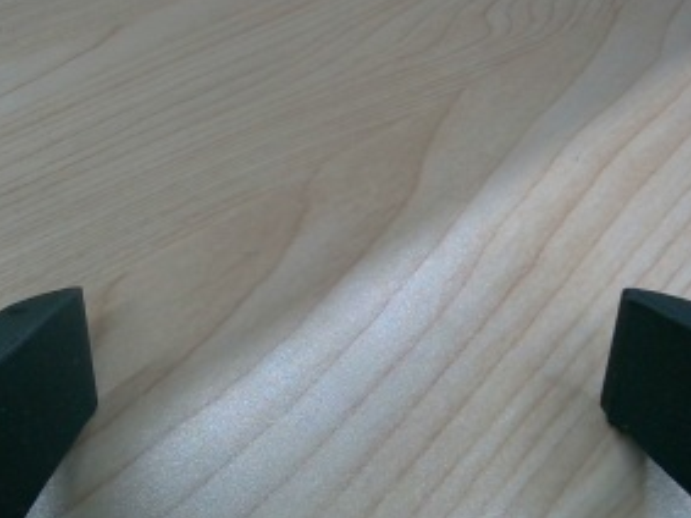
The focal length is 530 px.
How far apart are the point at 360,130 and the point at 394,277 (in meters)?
0.05

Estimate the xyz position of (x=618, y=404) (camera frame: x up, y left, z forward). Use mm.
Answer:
(-24, -45, 92)

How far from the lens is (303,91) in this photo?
0.16 meters

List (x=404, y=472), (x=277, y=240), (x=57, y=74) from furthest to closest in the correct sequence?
(x=57, y=74) → (x=277, y=240) → (x=404, y=472)

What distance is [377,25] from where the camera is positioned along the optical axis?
187 millimetres

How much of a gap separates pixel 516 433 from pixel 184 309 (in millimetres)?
70

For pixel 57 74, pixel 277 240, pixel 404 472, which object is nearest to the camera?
pixel 404 472

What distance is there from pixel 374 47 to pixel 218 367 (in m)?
0.12

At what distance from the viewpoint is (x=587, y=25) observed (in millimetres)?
192

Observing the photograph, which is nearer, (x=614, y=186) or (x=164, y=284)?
(x=164, y=284)

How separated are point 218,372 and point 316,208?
0.158 feet

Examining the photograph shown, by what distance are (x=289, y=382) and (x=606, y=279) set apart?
2.93 inches

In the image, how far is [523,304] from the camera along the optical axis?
0.12m

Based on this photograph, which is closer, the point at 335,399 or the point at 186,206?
the point at 335,399

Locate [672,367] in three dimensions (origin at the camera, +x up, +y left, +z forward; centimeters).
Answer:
(-1.5, -4.6, 7.8)

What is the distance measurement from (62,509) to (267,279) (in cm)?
5.8

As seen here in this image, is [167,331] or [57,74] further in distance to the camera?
[57,74]

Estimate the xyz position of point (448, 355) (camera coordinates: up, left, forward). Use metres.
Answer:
(-0.019, -0.020, 0.108)

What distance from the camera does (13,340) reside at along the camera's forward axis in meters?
0.07

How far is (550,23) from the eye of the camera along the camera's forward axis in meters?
0.19

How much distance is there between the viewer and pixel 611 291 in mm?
121

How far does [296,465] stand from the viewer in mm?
92

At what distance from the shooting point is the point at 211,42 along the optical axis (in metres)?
0.18
